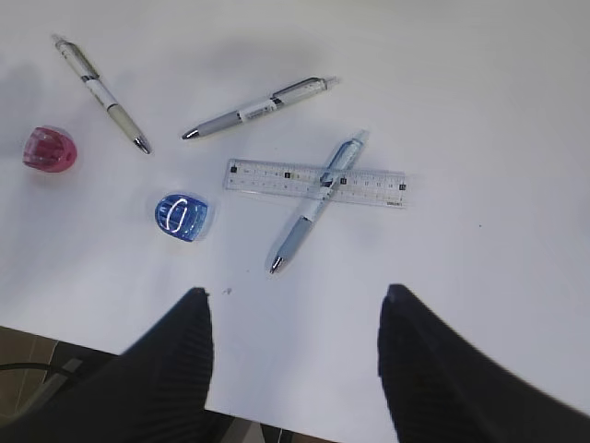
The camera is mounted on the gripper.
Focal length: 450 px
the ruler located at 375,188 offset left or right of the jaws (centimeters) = right 7.6
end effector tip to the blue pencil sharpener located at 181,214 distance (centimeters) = 28.0
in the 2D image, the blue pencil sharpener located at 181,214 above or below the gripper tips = above
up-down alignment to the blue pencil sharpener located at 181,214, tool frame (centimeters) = down 9.3
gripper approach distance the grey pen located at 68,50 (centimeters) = 34.9
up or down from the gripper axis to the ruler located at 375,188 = down
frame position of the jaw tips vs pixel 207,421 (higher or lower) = higher
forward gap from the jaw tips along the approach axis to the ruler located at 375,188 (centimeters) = 25.9
